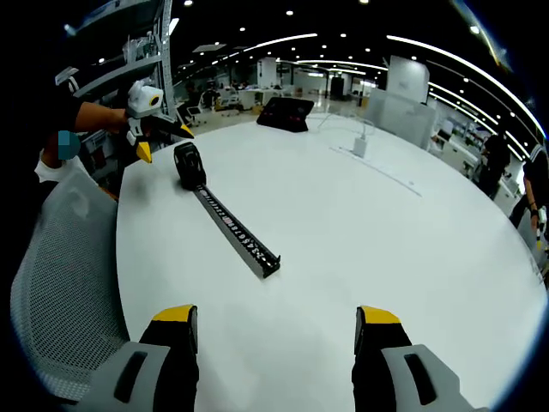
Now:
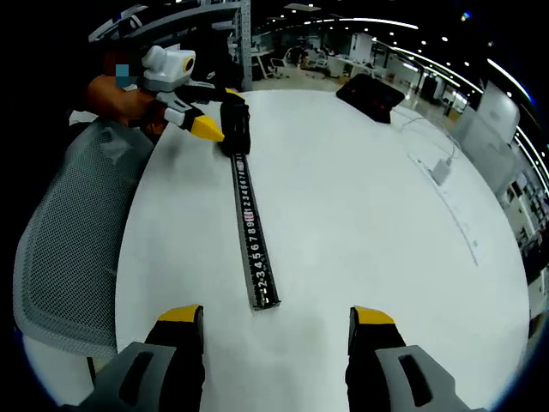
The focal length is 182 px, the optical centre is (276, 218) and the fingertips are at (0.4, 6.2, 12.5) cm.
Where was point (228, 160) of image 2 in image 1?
[191, 193]
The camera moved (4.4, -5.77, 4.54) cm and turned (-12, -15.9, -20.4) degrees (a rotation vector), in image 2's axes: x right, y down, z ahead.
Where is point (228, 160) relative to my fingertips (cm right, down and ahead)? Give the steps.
Same point in image 1: (191, 193)
Lens distortion: too large to triangulate
Estimated depth ≈ 28.2 cm
Right of the camera ≈ -7.8 cm
Down from the camera ≈ -9.6 cm
From the fingertips = (right, down, depth) - fingertips = (-7.8, -9.6, 28.2) - (0.4, 6.2, 12.5) = (-8.2, -15.8, 15.7) cm
If I closed now, would that point be between the fingertips? no
